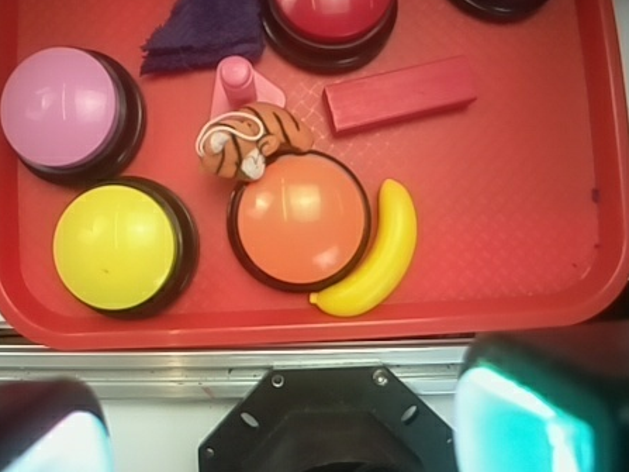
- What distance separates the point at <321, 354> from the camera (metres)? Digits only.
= 0.273
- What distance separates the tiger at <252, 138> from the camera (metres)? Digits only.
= 0.237
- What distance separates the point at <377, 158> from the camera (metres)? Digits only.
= 0.294
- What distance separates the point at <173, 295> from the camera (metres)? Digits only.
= 0.268
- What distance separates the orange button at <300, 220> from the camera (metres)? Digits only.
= 0.255
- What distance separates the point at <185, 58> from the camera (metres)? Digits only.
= 0.278
